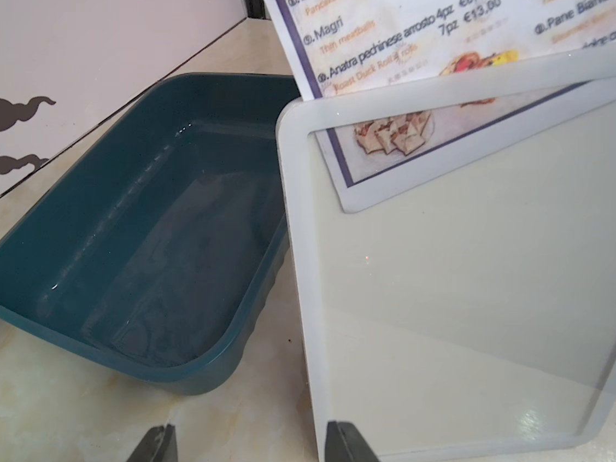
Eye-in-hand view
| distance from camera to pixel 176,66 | 695 millimetres |
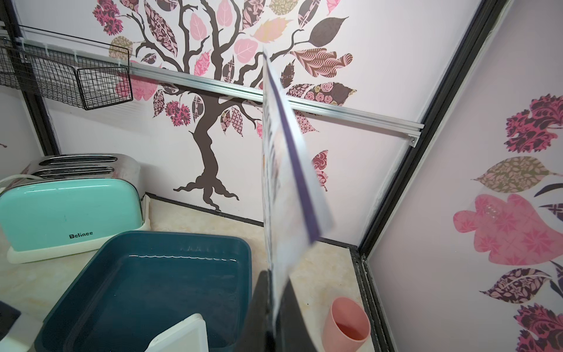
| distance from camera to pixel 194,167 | 705 millimetres |
